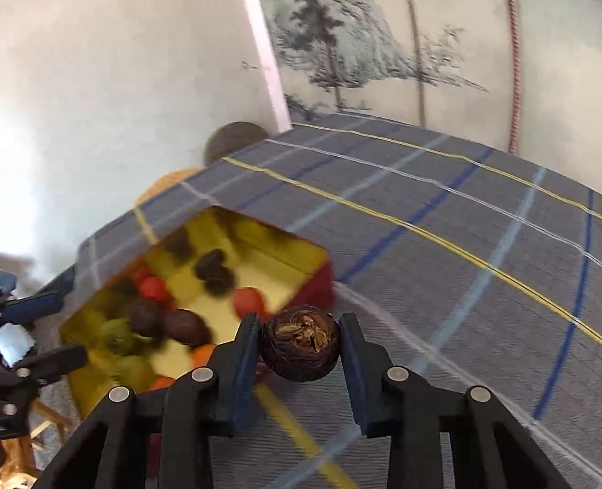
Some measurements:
Q1. Check if pixel [439, 264] is closer to camera than pixel [70, 154]. Yes or no?
A1. Yes.

Q2. Say which is more distant from the camera: pixel [170, 21] or pixel [131, 299].
A2. Pixel [170, 21].

Q3. How do pixel [211, 97] and pixel [398, 39] compare, which is closer to the camera?
A3. Pixel [398, 39].

Q4. How far into the scene is pixel [99, 173], counting from the camera?
A4. 1296 mm.

Q5. how far between pixel [170, 21] and pixel [398, 39]
A5. 1241 mm.

